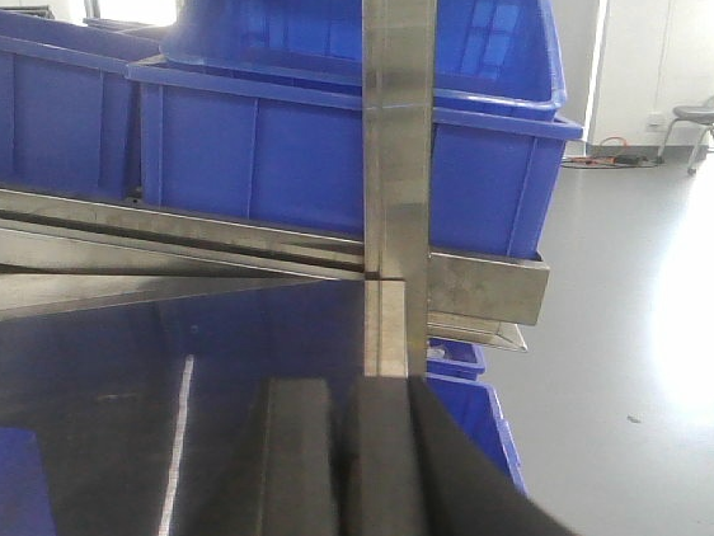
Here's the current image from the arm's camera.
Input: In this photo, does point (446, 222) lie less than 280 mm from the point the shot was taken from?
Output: No.
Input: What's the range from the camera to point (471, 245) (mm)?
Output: About 703 mm.
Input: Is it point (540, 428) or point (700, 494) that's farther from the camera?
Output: Point (540, 428).
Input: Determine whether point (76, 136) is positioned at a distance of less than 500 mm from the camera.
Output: No.
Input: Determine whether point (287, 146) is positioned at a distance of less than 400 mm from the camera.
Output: No.
